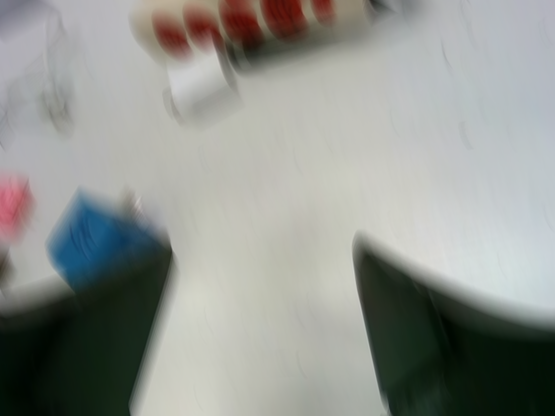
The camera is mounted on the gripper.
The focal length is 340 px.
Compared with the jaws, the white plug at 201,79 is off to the left.
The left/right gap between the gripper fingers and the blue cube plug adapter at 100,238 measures 14 cm left.
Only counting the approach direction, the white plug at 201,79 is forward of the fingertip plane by 21 cm.
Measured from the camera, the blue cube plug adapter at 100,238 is 27 cm away.
